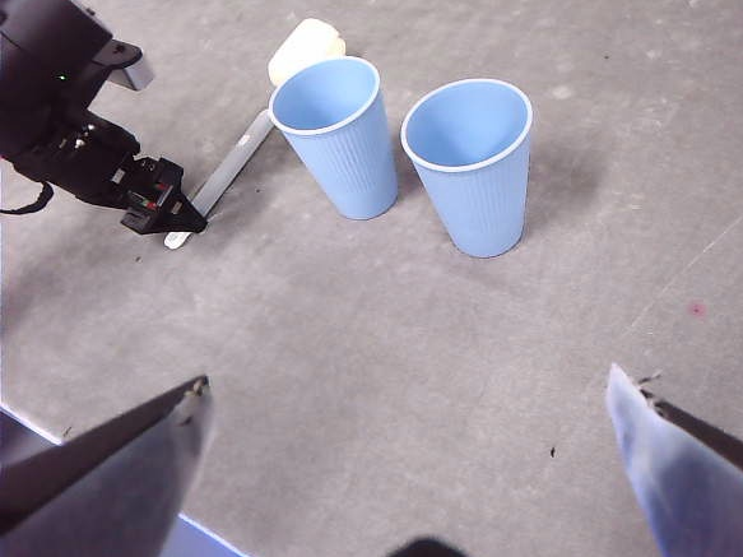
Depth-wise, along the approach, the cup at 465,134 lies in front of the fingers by 30.0 centimetres.
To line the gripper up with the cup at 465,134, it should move 3.5 centimetres right and 2.3 centimetres up.
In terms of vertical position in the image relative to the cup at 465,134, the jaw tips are further down.
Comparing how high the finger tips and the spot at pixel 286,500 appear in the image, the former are higher.
